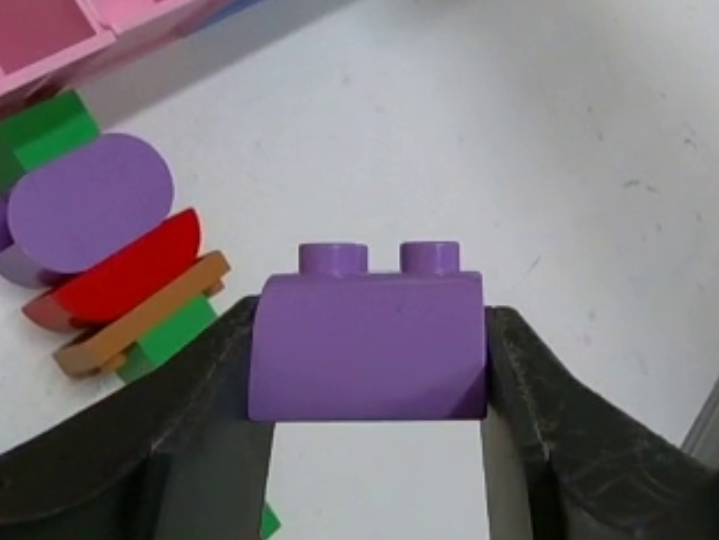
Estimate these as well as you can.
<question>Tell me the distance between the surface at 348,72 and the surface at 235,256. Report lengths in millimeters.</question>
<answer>119 millimetres</answer>
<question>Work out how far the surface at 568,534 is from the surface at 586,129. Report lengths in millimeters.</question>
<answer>523 millimetres</answer>
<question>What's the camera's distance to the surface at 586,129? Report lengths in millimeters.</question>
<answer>556 millimetres</answer>
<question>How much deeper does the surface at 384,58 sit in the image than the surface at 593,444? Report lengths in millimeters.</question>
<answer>374 millimetres</answer>
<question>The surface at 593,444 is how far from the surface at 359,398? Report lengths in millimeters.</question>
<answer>39 millimetres</answer>
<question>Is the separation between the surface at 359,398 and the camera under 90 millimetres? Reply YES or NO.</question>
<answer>NO</answer>
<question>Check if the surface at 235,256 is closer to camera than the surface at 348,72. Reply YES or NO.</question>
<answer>YES</answer>
